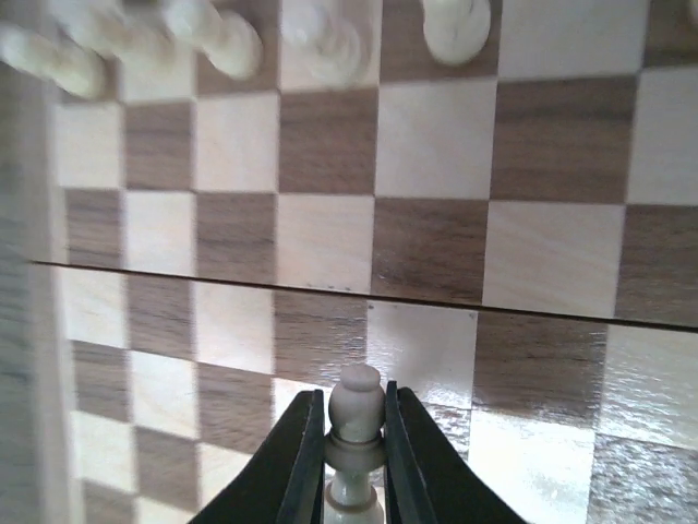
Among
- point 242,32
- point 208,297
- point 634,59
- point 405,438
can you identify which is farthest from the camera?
point 208,297

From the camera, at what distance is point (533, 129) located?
10.4 centimetres

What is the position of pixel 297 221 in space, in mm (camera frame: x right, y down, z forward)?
(-15, -12, 128)

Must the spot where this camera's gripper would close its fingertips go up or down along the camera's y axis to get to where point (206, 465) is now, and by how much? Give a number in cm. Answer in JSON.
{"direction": "down", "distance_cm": 3.9}

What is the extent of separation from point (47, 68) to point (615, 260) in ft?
0.566

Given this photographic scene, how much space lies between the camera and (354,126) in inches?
4.69

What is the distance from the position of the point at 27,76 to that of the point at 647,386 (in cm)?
22.5

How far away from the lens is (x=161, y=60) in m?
0.136

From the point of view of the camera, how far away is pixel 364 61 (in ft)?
0.375

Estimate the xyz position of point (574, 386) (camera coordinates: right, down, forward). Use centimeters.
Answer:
(5.8, 3.2, 10.7)

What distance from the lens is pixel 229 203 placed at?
0.135 m

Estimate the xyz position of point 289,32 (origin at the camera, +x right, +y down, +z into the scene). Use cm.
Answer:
(-1.3, -5.1, 9.5)

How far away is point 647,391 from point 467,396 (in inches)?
1.68

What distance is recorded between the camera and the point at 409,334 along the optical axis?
0.394ft

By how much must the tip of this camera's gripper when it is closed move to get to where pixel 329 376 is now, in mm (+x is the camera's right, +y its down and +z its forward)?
(-7, 0, 35)

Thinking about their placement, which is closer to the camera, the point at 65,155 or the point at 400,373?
the point at 400,373

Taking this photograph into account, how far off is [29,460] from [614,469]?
26.9 centimetres

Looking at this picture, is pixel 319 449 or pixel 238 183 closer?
pixel 319 449

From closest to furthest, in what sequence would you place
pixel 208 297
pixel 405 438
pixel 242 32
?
pixel 405 438 → pixel 242 32 → pixel 208 297

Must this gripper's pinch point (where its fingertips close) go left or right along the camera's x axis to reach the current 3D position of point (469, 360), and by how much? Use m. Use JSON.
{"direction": "right", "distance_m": 0.032}

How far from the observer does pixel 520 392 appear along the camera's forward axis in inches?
4.40

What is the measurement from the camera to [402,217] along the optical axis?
0.385 feet

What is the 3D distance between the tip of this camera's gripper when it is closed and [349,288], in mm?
40

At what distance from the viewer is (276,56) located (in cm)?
12.5

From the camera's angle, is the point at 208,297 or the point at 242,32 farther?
the point at 208,297

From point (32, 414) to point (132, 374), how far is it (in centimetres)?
11.0

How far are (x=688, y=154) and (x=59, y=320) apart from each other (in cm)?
21.0
